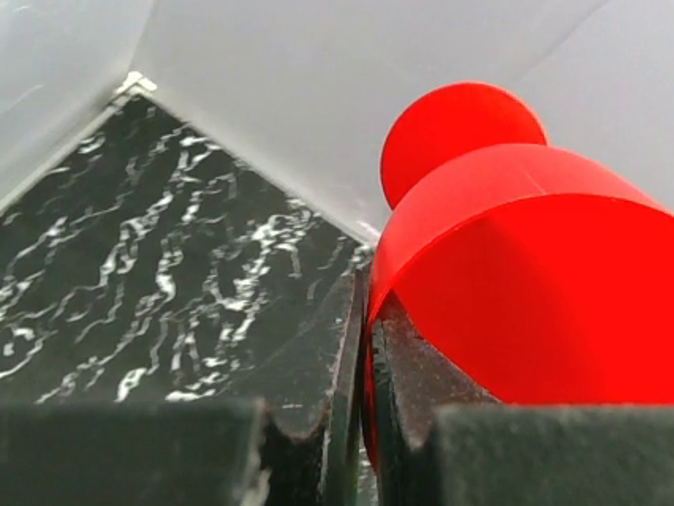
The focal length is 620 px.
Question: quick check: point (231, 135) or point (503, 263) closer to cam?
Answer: point (503, 263)

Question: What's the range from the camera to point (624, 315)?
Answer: 15.6 centimeters

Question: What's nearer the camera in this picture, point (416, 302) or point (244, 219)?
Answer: point (416, 302)

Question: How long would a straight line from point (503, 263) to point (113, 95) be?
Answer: 74.4 centimeters

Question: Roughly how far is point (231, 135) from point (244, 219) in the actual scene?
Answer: 13.4 centimeters

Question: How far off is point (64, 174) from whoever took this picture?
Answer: 70.8 centimeters

